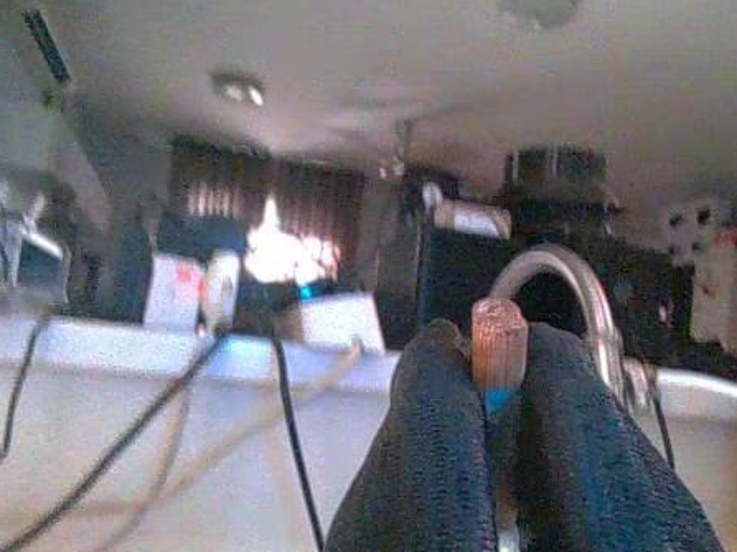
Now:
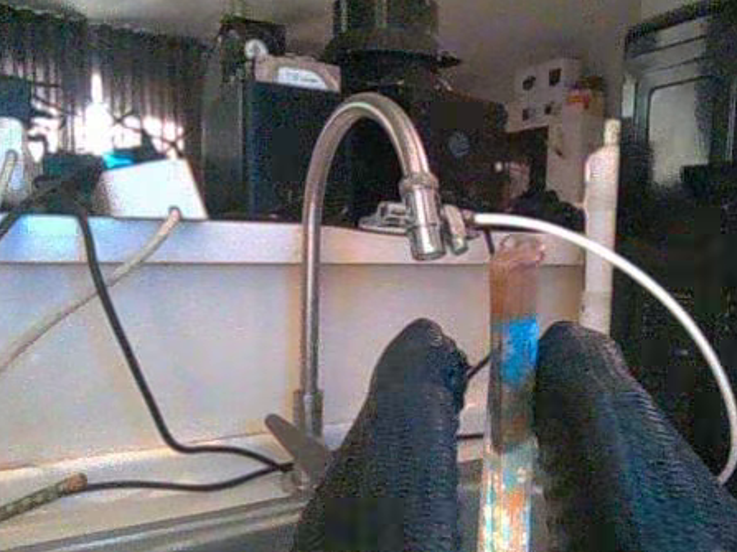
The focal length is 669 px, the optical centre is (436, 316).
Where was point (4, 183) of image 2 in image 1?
[219, 309]
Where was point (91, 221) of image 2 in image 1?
[284, 346]
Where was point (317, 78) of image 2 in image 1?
[489, 222]
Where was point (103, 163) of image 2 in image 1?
[298, 293]
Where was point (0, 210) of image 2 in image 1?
[214, 333]
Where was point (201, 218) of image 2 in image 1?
[378, 349]
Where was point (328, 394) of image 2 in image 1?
hidden
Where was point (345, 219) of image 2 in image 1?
hidden
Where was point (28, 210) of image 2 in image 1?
[232, 332]
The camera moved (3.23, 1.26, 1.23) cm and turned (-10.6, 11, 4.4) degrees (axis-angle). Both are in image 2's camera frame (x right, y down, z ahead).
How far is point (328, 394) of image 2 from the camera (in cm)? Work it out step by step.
Match in image 1: hidden, so can't triangulate
Estimated depth ≈ 65.5 cm
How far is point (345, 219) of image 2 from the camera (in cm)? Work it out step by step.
Match in image 1: hidden, so can't triangulate
Estimated depth ≈ 67.7 cm
